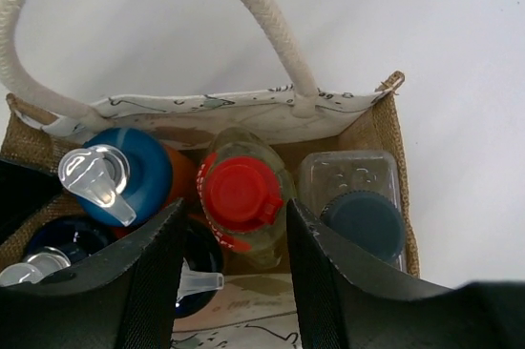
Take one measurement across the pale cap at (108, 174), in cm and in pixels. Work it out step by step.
Actual size ≈ 2.5 cm
Opposite edges: (89, 201), (123, 155)
Apparent size = √((123 - 89)² + (201 - 155)²) = 57 px
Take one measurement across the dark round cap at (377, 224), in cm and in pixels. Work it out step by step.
Actual size ≈ 3.3 cm
Opposite edges: (334, 199), (404, 240)
Apparent size = √((404 - 334)² + (240 - 199)²) = 81 px
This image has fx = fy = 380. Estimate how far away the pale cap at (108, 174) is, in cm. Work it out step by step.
Distance = focal length × actual size / apparent size = 380 × 2.5 / 57 = 16.7 cm
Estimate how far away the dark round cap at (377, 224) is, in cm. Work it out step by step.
Distance = focal length × actual size / apparent size = 380 × 3.3 / 81 = 15.5 cm
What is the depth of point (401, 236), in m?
0.153
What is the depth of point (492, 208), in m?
0.325
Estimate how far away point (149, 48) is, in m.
0.360
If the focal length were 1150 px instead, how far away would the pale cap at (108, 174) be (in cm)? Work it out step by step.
Distance = focal length × actual size / apparent size = 1150 × 2.5 / 57 = 50.4 cm
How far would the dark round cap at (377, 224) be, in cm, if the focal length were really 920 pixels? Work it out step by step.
Distance = focal length × actual size / apparent size = 920 × 3.3 / 81 = 37.5 cm
